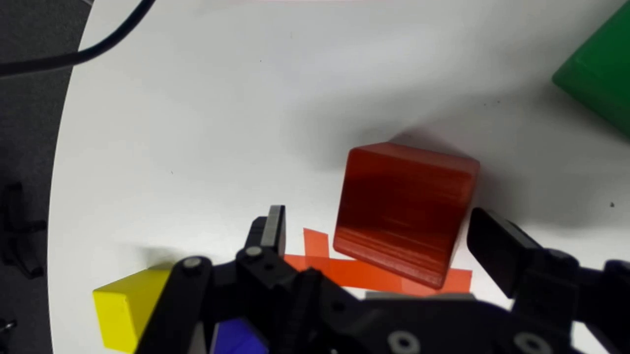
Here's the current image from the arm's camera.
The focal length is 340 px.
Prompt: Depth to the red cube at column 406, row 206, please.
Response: About 5.5 in.

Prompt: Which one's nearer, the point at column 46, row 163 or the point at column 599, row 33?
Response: The point at column 599, row 33.

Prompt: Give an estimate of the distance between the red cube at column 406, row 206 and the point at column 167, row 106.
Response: About 8.6 in.

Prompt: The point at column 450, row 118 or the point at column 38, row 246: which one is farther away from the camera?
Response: The point at column 38, row 246.

